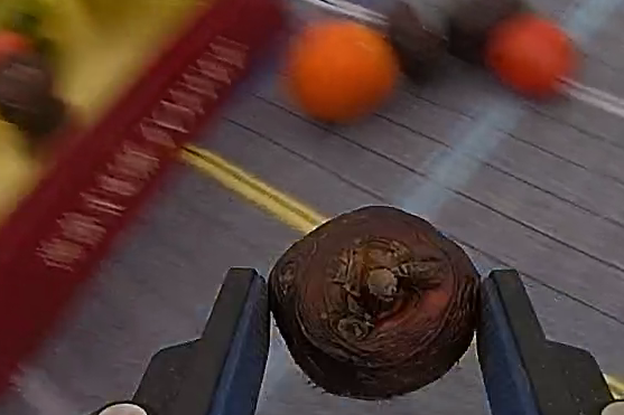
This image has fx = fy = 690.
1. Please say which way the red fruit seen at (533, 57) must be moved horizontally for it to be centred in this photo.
Left
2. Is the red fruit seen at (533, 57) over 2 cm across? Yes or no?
Yes
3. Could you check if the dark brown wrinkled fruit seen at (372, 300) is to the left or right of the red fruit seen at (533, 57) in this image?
Left
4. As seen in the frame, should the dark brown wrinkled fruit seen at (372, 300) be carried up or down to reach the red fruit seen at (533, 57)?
Up
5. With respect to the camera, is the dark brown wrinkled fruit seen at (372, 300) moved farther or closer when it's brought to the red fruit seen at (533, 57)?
Farther
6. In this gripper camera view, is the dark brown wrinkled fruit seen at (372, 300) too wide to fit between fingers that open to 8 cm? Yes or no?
No
